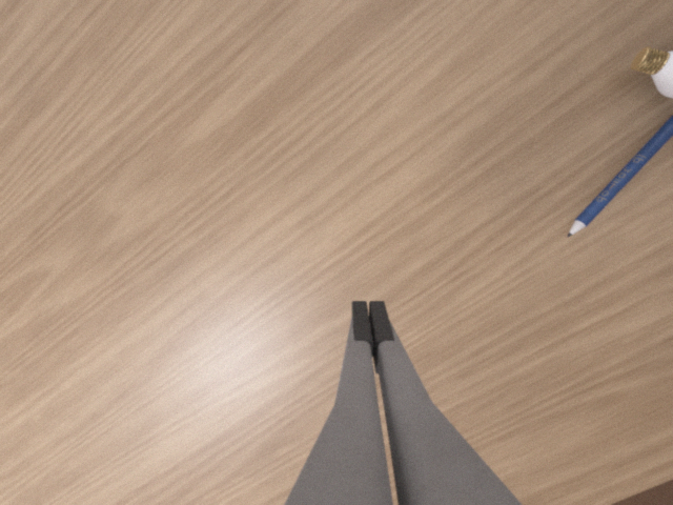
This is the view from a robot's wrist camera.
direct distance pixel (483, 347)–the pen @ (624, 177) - 14.2 centimetres
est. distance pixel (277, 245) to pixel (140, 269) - 12.5 centimetres
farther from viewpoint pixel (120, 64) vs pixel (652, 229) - Pixel (120, 64)
